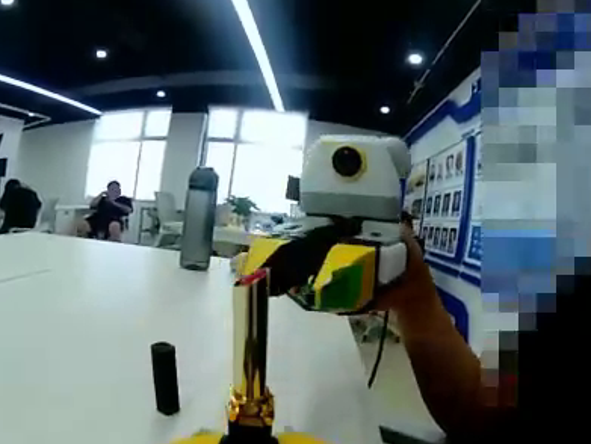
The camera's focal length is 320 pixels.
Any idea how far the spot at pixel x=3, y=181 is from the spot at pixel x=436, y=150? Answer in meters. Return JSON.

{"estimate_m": 6.74}

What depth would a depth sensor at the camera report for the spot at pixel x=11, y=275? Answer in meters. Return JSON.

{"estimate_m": 0.40}

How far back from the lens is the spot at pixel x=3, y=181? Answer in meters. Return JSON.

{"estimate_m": 3.99}

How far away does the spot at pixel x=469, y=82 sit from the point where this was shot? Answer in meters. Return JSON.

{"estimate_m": 2.24}

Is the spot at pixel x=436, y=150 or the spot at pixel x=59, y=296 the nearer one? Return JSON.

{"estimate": "spot at pixel x=59, y=296"}

